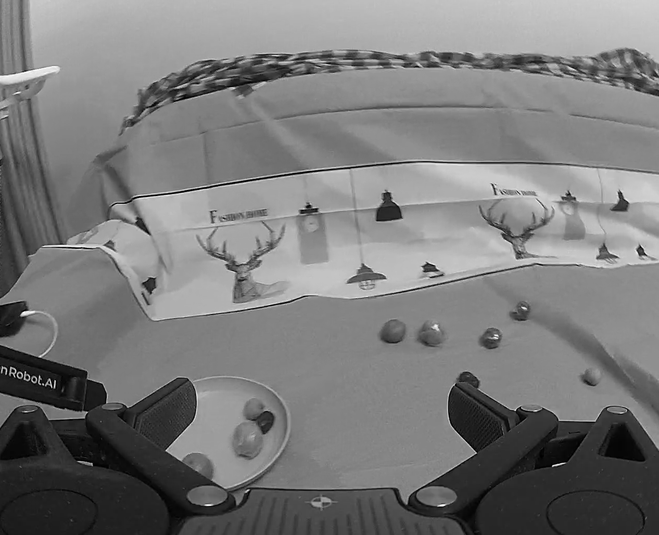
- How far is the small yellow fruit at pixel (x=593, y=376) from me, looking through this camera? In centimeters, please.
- about 43.7 centimetres
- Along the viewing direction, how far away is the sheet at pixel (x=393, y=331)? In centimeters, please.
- about 59.3 centimetres
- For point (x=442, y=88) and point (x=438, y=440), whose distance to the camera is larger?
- point (x=442, y=88)
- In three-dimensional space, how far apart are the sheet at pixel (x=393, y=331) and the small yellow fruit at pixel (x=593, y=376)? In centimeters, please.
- about 31.5 centimetres
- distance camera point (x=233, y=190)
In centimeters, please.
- about 81.8 centimetres
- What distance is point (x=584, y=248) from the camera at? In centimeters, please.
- about 79.0 centimetres
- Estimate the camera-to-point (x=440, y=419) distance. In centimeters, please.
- about 43.7 centimetres
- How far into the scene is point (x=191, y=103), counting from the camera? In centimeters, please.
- about 80.8 centimetres
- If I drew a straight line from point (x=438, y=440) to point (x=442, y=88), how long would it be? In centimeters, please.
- about 70.8 centimetres
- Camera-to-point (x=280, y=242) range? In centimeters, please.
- about 83.4 centimetres
